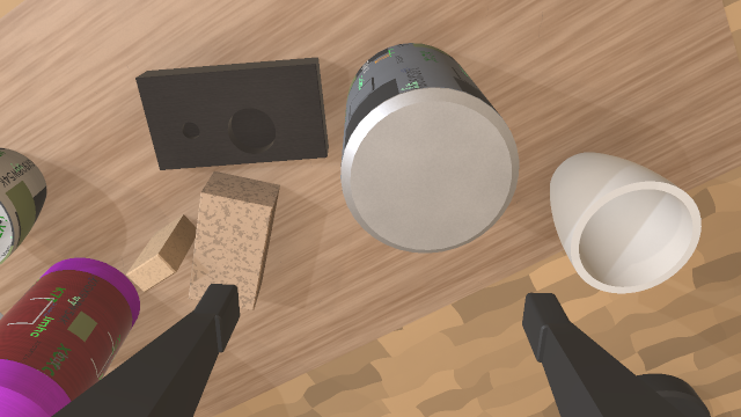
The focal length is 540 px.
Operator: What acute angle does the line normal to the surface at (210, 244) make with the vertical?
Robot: about 0°
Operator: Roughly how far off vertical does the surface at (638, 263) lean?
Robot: about 4°
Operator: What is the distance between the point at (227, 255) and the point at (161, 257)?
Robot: about 0.037 metres
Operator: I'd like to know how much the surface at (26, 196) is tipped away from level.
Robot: about 82°
